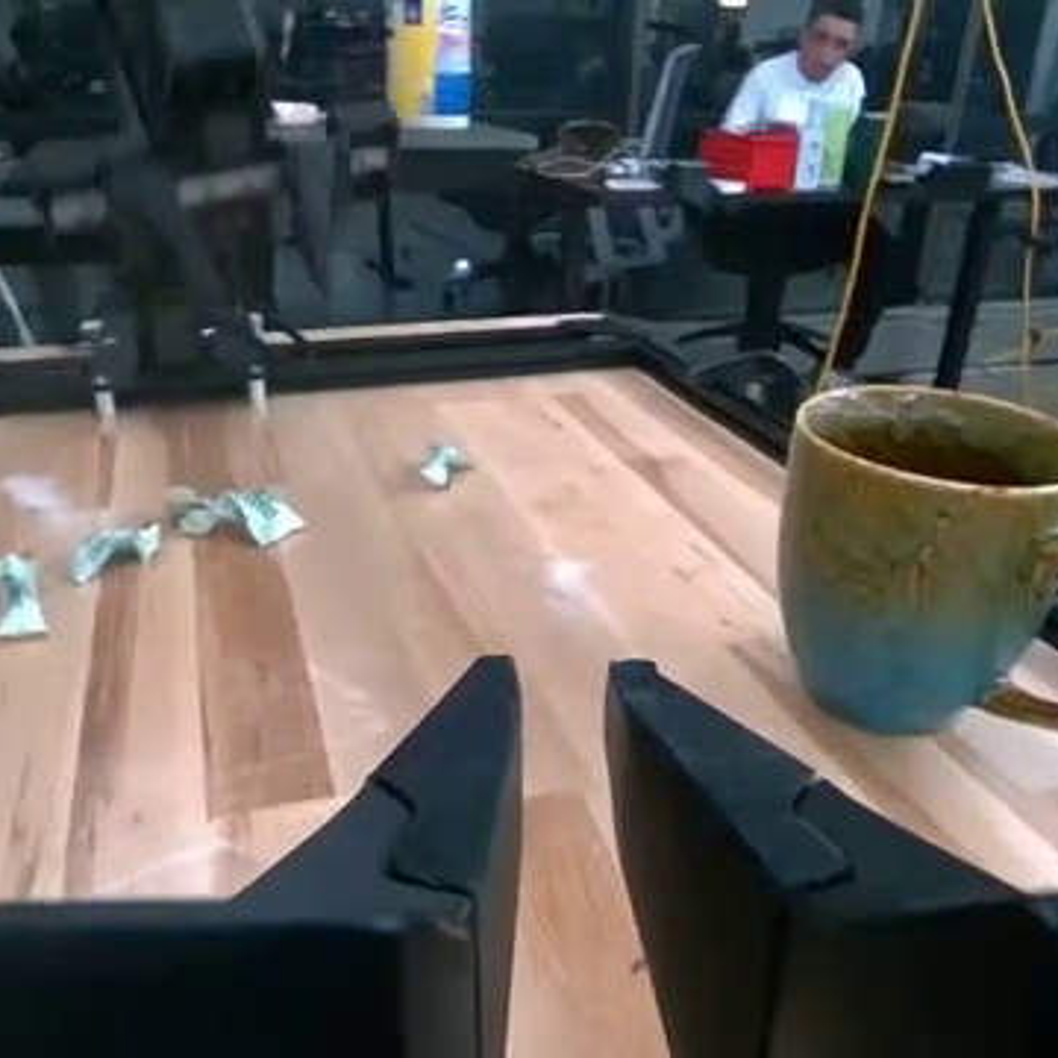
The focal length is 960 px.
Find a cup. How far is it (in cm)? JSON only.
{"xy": [985, 501], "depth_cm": 29.4}
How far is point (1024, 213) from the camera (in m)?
2.912
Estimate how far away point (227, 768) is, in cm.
34.2
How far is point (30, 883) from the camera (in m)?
0.293
